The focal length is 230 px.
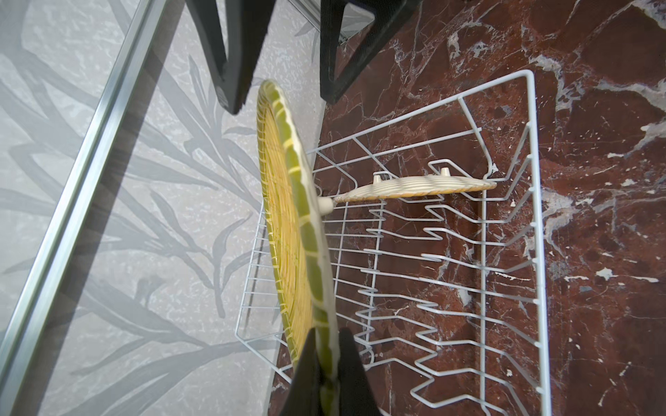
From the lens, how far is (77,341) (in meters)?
0.350

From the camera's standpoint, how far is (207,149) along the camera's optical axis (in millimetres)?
483

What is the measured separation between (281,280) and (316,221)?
127 millimetres

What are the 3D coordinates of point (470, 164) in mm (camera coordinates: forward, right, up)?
(326, 194, 56)

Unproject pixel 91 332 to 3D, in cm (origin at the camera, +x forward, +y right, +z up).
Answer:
(36.0, -37.2, -18.1)

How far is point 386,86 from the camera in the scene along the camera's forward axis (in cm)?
48.5

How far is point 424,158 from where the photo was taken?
15.00 inches

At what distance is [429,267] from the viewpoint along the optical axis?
329 mm

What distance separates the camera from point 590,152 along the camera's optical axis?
0.242m

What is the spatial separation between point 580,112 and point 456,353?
291mm

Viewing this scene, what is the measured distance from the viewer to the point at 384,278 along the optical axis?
37.6cm

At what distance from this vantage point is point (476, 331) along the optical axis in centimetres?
27.3

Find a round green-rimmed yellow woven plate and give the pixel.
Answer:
[288, 230]

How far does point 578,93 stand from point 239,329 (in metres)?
0.654

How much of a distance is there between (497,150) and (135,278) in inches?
23.17

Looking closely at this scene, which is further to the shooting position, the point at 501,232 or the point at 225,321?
the point at 225,321

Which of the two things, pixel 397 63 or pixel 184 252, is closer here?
pixel 184 252

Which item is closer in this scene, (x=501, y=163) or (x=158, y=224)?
(x=501, y=163)
